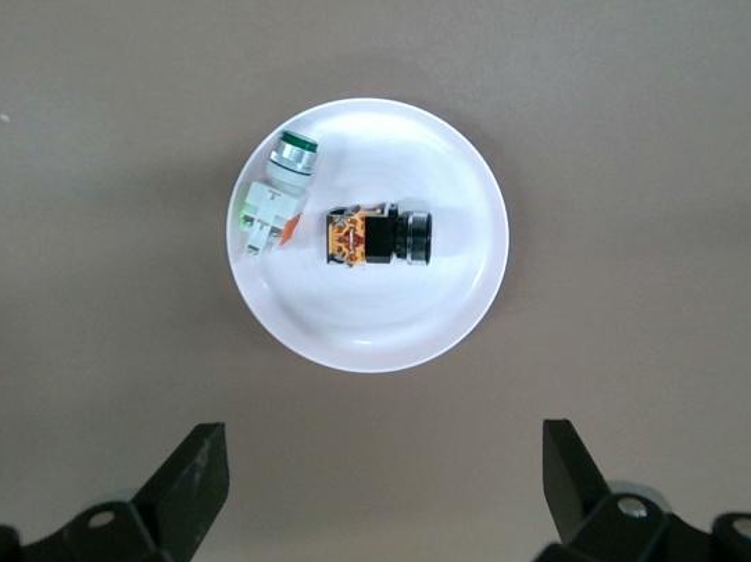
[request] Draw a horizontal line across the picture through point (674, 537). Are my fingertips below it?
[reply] no
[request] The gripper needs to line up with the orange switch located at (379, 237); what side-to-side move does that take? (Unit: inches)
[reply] left: 0.5
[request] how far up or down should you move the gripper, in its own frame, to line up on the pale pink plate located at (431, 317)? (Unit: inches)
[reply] down: 0.9
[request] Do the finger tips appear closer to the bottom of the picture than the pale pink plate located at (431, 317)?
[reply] yes
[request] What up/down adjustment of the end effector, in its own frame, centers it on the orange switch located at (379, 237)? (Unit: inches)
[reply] up: 1.5
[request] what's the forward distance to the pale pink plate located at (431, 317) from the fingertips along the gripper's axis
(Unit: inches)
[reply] 8.4
